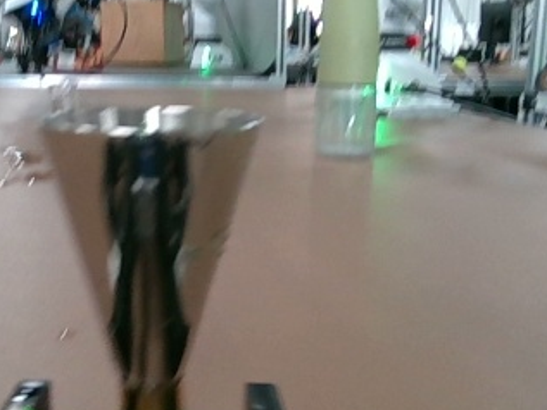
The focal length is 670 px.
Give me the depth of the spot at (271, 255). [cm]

42.2 centimetres

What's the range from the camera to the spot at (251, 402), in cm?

15.0 centimetres

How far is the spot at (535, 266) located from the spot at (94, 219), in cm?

35.1 centimetres

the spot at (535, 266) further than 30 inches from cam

no

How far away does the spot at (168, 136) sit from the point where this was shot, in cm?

12.7 centimetres

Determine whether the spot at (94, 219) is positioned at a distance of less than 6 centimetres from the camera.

no

